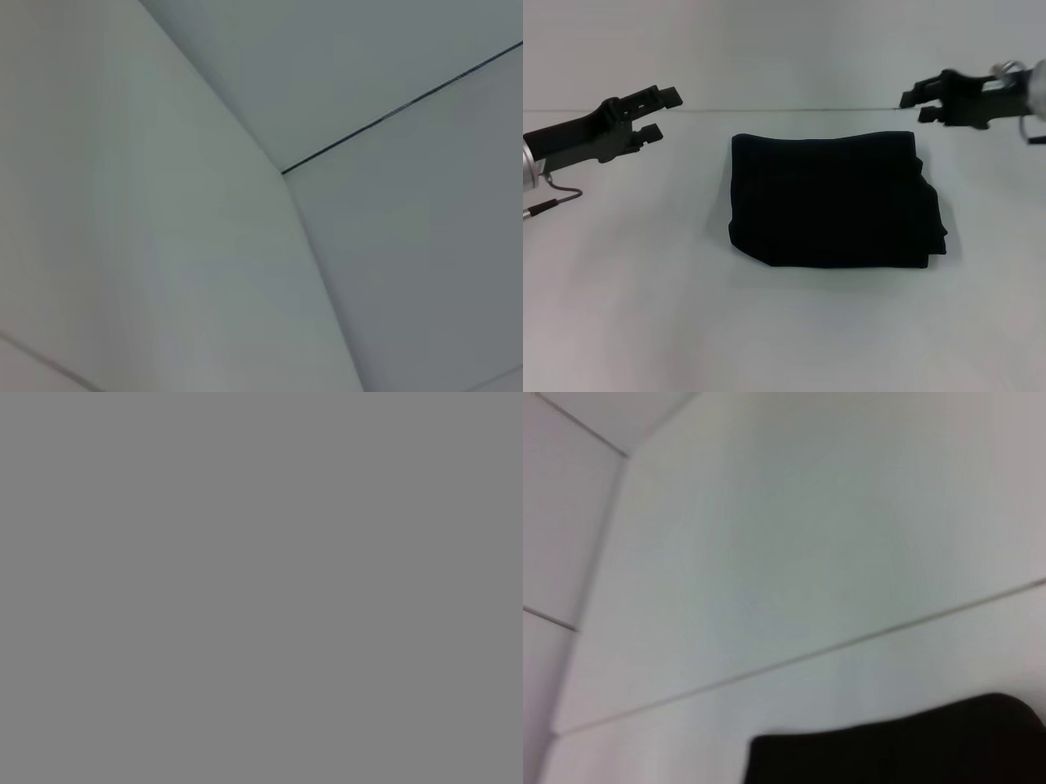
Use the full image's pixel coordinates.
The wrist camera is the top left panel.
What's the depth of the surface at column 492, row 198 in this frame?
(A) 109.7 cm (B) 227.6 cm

A

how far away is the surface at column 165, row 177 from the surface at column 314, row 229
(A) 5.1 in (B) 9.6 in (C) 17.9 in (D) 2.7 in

C

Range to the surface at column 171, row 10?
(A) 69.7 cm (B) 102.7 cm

B

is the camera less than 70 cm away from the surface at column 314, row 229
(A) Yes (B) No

B

